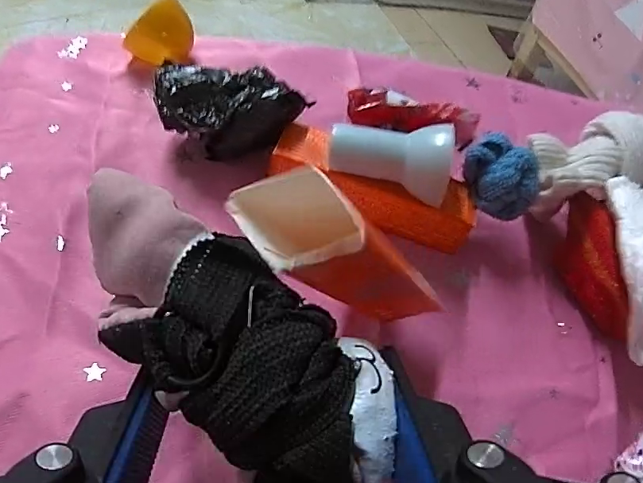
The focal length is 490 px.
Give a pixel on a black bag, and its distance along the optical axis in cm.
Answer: [225, 107], 20.4 centimetres
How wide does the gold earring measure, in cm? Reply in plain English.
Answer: I don't see a gold earring.
